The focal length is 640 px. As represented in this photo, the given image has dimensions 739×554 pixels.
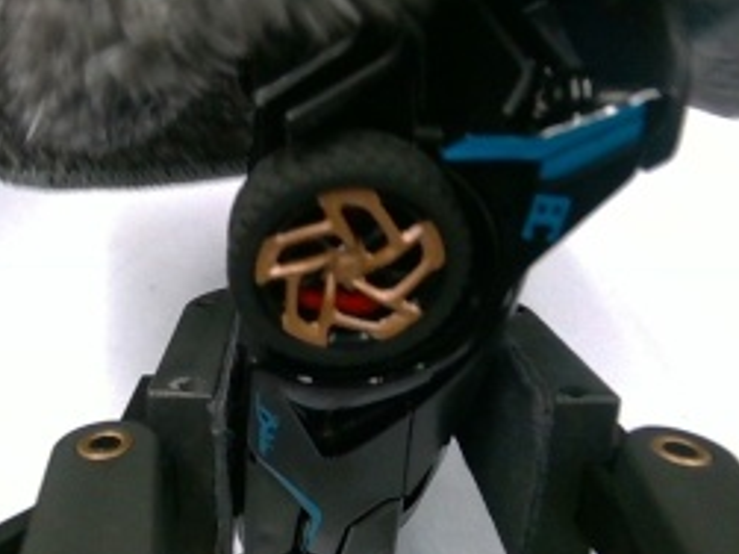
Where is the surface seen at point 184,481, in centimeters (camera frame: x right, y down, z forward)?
(-2.2, 2.4, 7.2)

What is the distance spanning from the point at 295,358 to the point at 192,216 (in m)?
0.188

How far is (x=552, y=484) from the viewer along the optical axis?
75mm

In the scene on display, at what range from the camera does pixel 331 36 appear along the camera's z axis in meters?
0.057

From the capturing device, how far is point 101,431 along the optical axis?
0.067 m

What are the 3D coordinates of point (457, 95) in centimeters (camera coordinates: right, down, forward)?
(0.8, -1.7, 6.0)

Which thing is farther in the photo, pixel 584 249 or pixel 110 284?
pixel 584 249

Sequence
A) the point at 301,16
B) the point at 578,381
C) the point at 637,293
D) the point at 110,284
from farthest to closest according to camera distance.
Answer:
the point at 637,293 → the point at 110,284 → the point at 578,381 → the point at 301,16

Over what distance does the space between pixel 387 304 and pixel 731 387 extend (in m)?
0.188

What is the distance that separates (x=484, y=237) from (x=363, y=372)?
0.76 inches

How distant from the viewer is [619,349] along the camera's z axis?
0.220 m

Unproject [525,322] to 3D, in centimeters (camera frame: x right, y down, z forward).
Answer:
(2.1, 0.6, 9.0)

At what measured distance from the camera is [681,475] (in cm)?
6.6

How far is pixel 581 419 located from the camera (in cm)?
7.3

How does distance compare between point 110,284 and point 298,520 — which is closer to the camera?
point 298,520

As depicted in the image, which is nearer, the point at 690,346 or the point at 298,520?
the point at 298,520

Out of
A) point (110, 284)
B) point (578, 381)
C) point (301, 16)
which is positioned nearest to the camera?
point (301, 16)

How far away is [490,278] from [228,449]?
0.037 meters

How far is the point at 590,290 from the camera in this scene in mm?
236

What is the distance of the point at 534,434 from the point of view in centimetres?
7.5

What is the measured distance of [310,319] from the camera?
66 millimetres

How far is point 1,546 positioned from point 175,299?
16.0 cm
